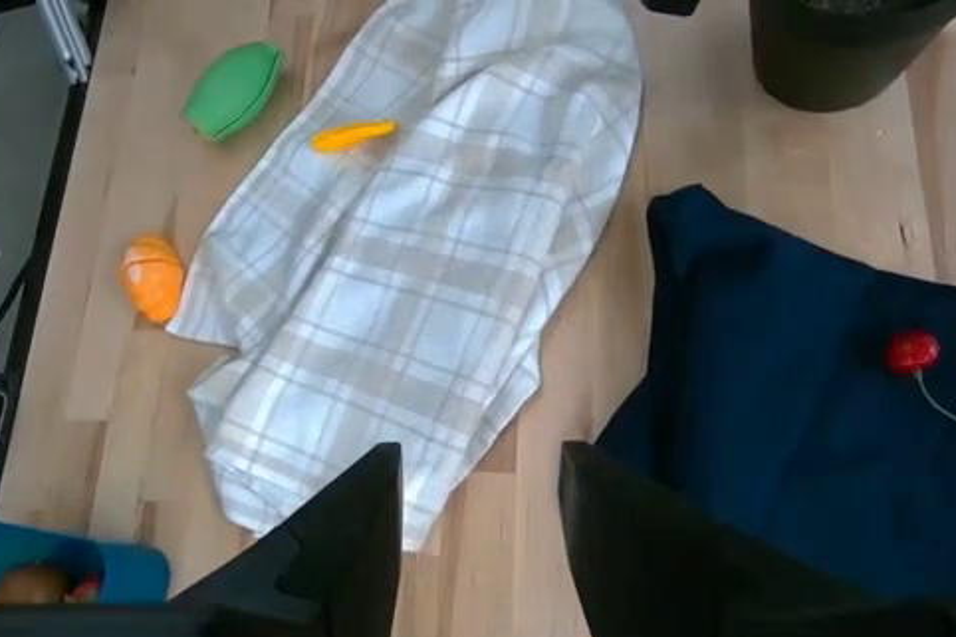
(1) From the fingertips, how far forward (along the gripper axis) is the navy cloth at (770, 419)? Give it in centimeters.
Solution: 19.8 centimeters
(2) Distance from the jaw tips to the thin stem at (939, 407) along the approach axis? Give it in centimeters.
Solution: 19.4 centimeters
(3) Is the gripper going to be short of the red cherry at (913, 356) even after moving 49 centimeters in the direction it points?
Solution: No
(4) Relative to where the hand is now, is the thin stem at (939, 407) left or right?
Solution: Right
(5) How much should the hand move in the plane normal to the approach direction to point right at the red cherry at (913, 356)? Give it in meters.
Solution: Right by 0.229 meters / down by 0.055 meters
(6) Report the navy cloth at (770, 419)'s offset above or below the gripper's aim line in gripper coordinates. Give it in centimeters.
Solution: Down by 8.9 centimeters
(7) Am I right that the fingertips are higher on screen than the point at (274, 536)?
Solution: Yes
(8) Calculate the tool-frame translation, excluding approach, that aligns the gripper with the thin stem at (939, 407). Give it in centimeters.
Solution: Right by 24.4 centimeters / down by 8.0 centimeters
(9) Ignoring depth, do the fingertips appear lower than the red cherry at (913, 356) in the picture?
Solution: Yes
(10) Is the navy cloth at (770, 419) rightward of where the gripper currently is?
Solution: Yes
